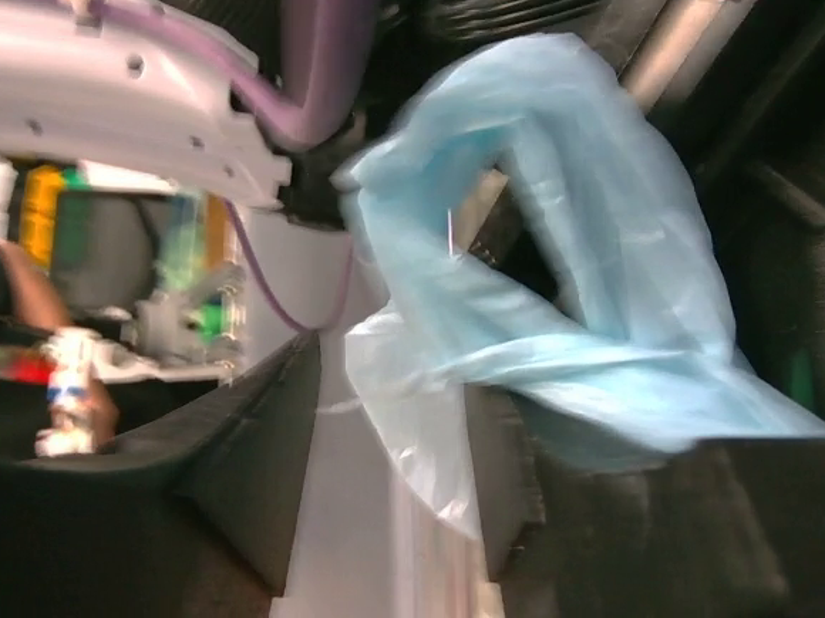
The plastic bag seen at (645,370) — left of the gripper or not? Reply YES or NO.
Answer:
NO
